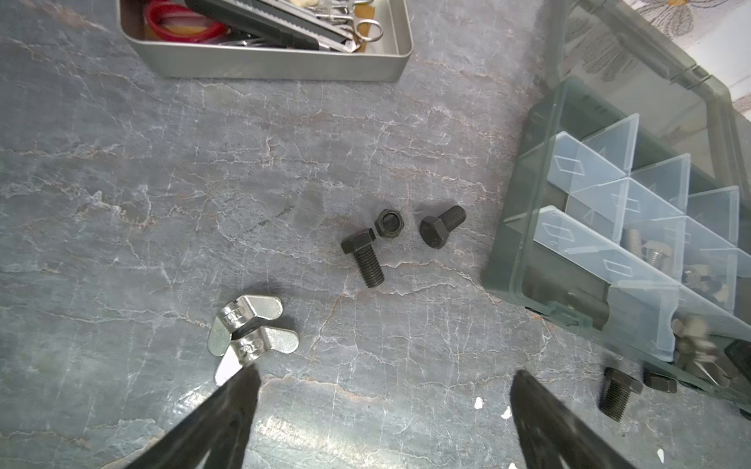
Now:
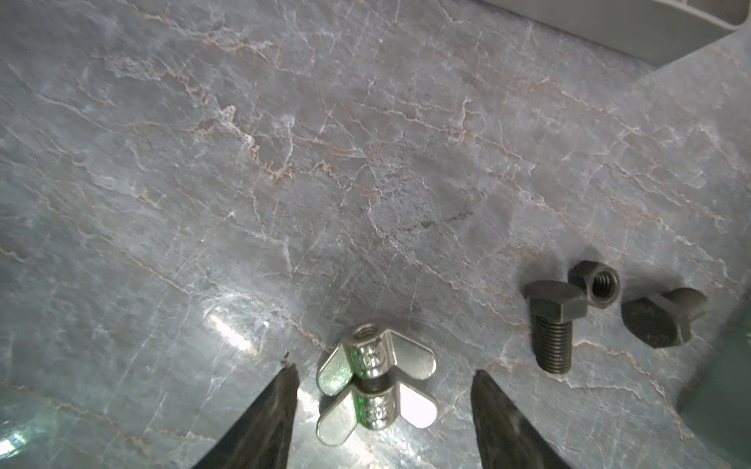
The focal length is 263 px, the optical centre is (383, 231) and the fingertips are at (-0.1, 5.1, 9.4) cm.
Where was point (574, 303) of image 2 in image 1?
[359, 237]
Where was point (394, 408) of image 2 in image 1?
[262, 344]
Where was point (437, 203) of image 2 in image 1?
[266, 207]
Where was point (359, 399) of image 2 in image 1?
[234, 345]
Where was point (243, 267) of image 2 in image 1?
[133, 292]
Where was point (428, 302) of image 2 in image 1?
[279, 272]
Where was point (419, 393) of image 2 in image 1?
[282, 330]
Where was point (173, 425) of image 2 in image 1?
[106, 419]
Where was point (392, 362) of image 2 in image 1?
[252, 314]
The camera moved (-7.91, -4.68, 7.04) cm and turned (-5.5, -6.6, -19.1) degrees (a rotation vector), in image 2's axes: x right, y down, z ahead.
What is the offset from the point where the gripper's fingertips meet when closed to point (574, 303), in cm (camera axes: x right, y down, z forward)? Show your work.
In image 1: (359, 237)
Lens distortion: small
Without the rotation = (359, 237) rotated by (5.5, 6.6, 19.1) degrees = (392, 209)
Disparity in x = 392 - 574 = -182 px
Pixels from centre = 392 - 383 = 9 px
Depth = (focal length * move right - pixels from centre * move ahead) / disparity = (263 * (-7.91) - 9 * 7.04) / (-182) = (-2080.33 - 63.36) / (-182) = -2143.69 / (-182) = 11.8 cm
Right of the camera: about 8.6 cm
Down from the camera: about 3.0 cm
Offset = (right, down, depth) - fingertips = (8.6, 3.0, 11.8) - (-0.1, 5.1, 9.4) = (8.7, -2.1, 2.4) cm
Between the fingers? no
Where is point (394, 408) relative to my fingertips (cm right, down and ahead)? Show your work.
In image 1: (262, 344)
Lens distortion: small
Without the rotation = (262, 344) rotated by (5.5, 6.6, 19.1) degrees = (276, 274)
Disparity in y = 274 - 408 = -134 px
Pixels from centre = 274 - 231 = 43 px
Depth = (focal length * move down - pixels from centre * move ahead) / disparity = (263 * (-4.68) - 43 * 7.04) / (-134) = (-1230.84 - 302.72) / (-134) = -1533.56 / (-134) = 11.4 cm
Right of the camera: about 0.4 cm
Down from the camera: about 7.2 cm
Offset = (right, down, depth) - fingertips = (0.4, 7.2, 11.4) - (-0.1, 5.1, 9.4) = (0.5, 2.1, 2.0) cm
Between the fingers? no
